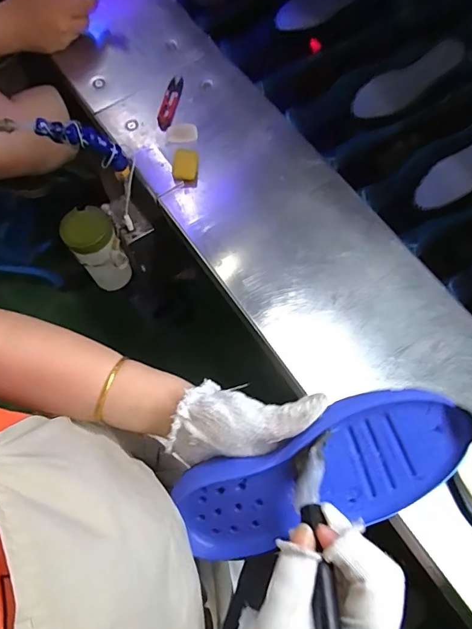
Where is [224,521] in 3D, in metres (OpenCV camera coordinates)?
(-0.009, 0.168, 0.337)

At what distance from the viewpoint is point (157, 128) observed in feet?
2.34

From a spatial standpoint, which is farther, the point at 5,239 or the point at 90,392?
the point at 5,239

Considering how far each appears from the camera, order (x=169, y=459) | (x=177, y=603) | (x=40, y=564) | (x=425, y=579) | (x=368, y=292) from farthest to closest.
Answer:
1. (x=425, y=579)
2. (x=368, y=292)
3. (x=169, y=459)
4. (x=177, y=603)
5. (x=40, y=564)

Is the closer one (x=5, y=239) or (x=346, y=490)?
(x=346, y=490)

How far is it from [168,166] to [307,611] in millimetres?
602

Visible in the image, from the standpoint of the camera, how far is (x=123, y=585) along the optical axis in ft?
0.65

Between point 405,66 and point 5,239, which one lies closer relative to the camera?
point 405,66

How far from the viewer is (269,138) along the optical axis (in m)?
0.70

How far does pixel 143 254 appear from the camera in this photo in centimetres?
72.4

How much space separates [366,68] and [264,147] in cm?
26.4

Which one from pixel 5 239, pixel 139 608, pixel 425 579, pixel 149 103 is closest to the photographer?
pixel 139 608

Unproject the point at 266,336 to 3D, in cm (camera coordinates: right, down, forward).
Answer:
(3.9, 3.0, 56.7)

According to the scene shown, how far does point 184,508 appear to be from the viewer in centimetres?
33.9

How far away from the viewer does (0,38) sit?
736 millimetres

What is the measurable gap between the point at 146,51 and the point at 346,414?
743 millimetres

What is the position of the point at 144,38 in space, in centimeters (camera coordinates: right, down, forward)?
(-15.7, -46.8, 80.5)

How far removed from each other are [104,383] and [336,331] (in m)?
0.32

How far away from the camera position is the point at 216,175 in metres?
0.68

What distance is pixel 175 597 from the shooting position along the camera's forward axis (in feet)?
0.79

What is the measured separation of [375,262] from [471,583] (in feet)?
1.29

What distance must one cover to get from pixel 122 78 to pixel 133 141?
0.14 meters

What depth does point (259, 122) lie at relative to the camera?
2.372 ft
